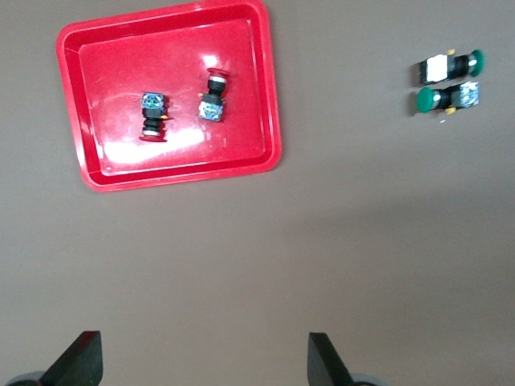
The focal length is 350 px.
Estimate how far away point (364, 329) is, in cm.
64.2
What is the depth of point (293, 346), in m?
0.657
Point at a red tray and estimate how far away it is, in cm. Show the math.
Location: (159, 50)
Edge pixels: (67, 106), (274, 81)
Span in the image = √((274 - 67)² + (106 - 81)²) = 209 px
Actual span ≈ 33.3 cm
Distance = focal length × actual span / span in the image = 350 × 33.3 / 209 = 55.8 cm
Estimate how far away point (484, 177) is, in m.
0.576
